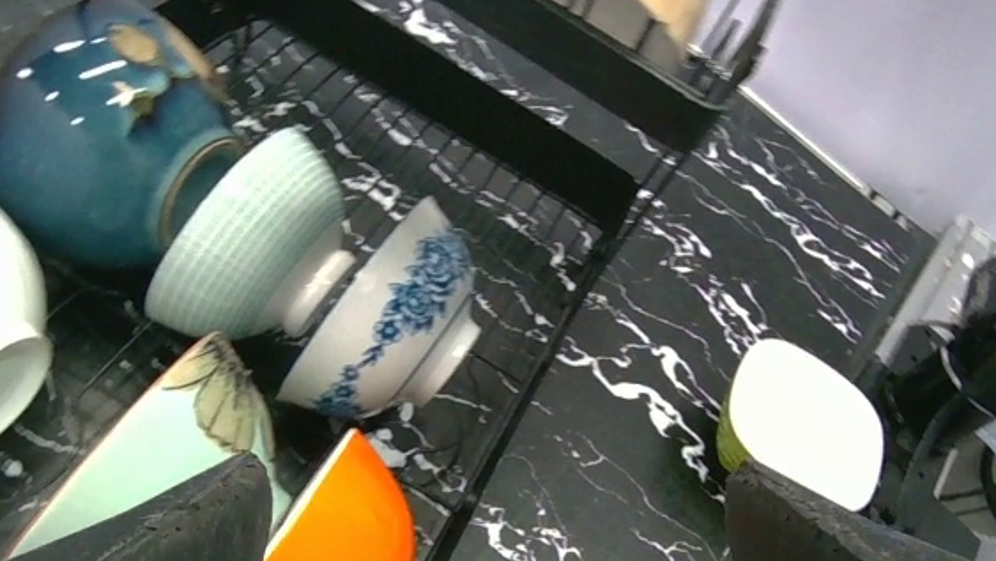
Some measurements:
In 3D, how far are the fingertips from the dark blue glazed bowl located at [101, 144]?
24.9 centimetres
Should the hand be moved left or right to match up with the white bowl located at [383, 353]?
left
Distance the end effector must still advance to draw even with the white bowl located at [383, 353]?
12.9 centimetres
